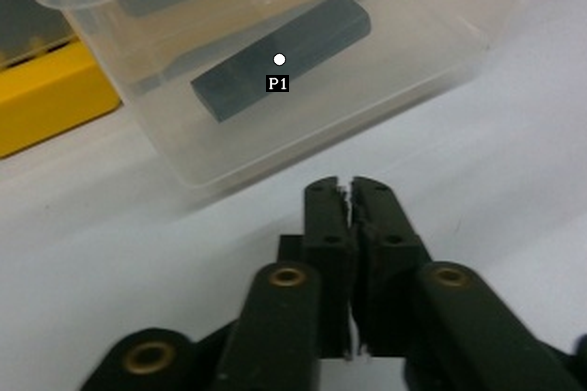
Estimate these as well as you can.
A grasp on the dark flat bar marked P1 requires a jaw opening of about 1.6 cm.
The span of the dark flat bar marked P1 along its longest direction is 6.1 cm.
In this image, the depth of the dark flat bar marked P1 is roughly 13.2 cm.
